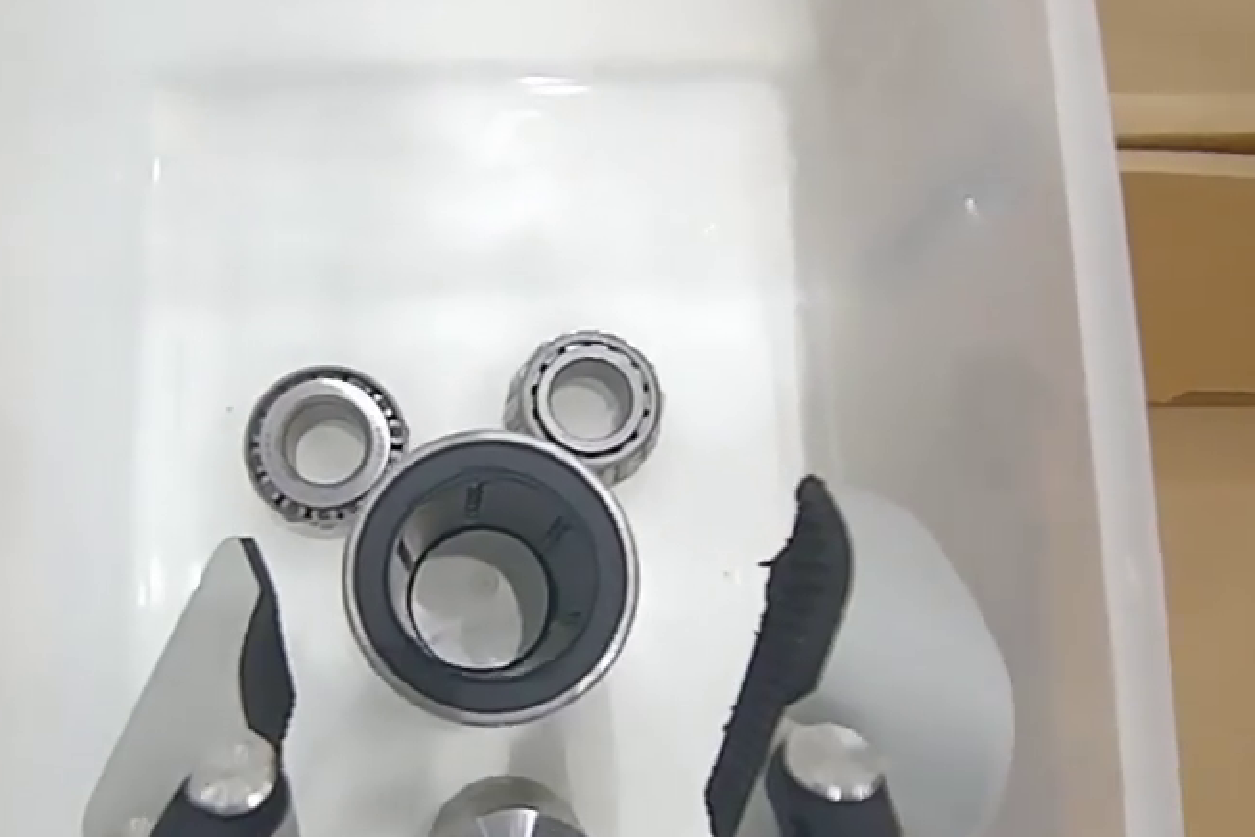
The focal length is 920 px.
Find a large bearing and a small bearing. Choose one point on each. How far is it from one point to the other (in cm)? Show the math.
Large bearing: at (451, 601), depth ≈ 22.3 cm
Small bearing: at (323, 432), depth ≈ 22.0 cm
Difference in the image plane ≈ 5.1 cm
Depth difference = 22.3 - 22.0 = 0.3 cm
Distance = √(difference in the image plane² + depth difference²) = √(5.1² + 0.3²) = 5.1 cm
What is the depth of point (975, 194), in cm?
16.3
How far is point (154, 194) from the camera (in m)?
0.23
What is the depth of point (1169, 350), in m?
0.21
